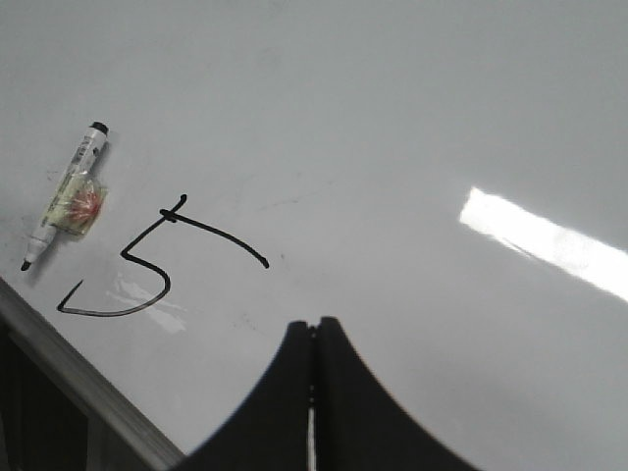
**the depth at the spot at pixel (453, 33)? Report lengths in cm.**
38.3

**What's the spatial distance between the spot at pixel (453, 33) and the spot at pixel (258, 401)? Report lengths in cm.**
37.3

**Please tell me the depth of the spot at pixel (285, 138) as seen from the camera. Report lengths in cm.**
38.9

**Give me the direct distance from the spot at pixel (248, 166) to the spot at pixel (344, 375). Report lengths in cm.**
31.6

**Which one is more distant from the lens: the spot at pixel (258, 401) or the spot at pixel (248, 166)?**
spot at pixel (248, 166)

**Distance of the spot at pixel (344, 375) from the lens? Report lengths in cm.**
8.6

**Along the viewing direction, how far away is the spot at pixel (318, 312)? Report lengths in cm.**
33.2

